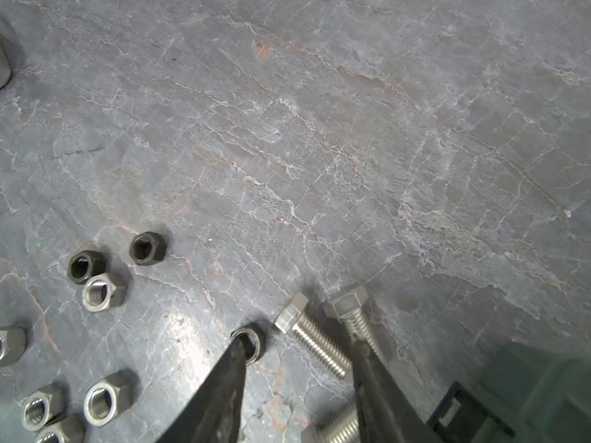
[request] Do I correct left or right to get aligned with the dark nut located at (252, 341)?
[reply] Left.
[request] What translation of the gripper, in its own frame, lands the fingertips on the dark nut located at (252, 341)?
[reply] Left: 0.027 m, then down: 0.053 m, then forward: 0.048 m.
